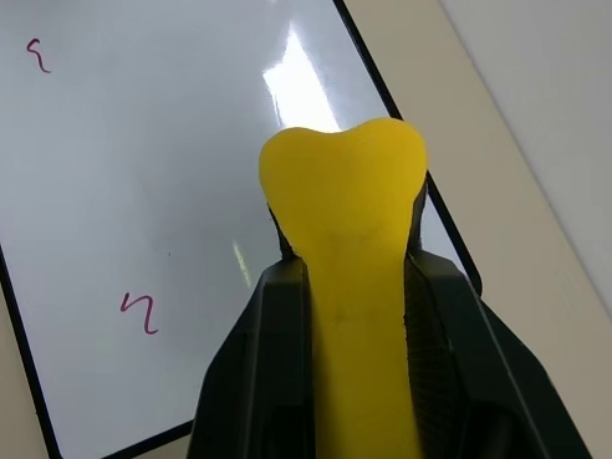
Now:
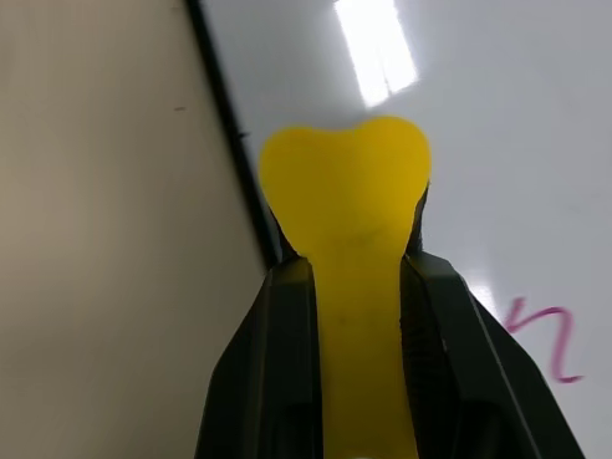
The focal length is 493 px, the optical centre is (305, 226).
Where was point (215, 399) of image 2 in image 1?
on the gripper
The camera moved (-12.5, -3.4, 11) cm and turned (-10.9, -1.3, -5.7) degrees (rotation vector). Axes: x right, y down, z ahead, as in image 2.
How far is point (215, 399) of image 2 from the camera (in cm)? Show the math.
Same point in image 1: it moves with the camera, so can't triangulate
Depth by eye ≈ 6.4 cm
